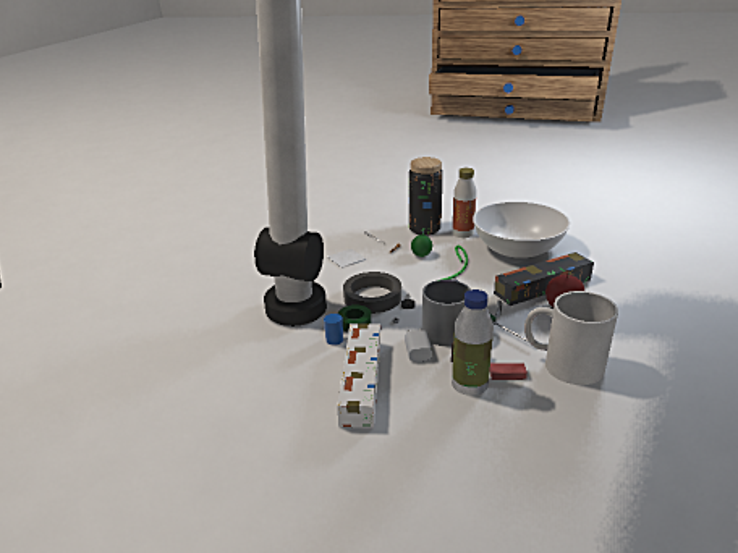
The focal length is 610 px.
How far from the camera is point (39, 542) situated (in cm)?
65.2

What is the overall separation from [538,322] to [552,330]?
0.458ft

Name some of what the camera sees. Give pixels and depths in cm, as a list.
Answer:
- box [360,377]: 83.1 cm
- bottle [473,345]: 80.5 cm
- plug [418,345]: 91.4 cm

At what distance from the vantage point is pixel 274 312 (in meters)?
1.008

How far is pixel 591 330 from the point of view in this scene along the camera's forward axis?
2.674 ft

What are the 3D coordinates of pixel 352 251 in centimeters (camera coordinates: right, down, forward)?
(-3.5, -5.0, 123.9)

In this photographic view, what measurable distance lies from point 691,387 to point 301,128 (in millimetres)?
663

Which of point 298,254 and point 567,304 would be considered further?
point 298,254

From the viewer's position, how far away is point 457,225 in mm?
1271

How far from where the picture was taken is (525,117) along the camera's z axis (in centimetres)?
194.7

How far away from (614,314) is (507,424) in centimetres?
21.4

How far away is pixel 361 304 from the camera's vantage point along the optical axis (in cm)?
103.6

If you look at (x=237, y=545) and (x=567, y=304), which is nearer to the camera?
(x=237, y=545)

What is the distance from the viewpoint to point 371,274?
3.645 ft

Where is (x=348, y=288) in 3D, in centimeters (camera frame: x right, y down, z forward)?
(-3.6, 2.2, 106.8)

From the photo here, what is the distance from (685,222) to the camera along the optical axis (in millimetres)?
1305

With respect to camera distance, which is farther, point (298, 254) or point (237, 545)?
point (298, 254)

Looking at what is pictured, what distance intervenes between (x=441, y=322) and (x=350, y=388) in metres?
0.198
